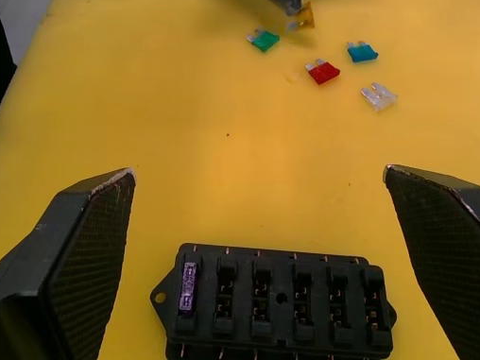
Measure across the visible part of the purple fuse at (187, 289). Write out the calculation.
Actual span ≈ 1.9 cm
Edge pixels: (185, 313), (191, 262)
Span in the image = √((191 − 185)² + (313 − 262)²) = 51 px
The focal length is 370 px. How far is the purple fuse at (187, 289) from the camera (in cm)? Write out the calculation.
Distance = focal length × actual span / span in the image = 370 × 1.9 / 51 = 13.8 cm
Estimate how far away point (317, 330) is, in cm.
14.4
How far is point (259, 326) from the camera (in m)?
0.140
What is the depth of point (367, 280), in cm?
15.2
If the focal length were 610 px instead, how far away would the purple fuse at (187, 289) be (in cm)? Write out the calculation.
Distance = focal length × actual span / span in the image = 610 × 1.9 / 51 = 22.7 cm
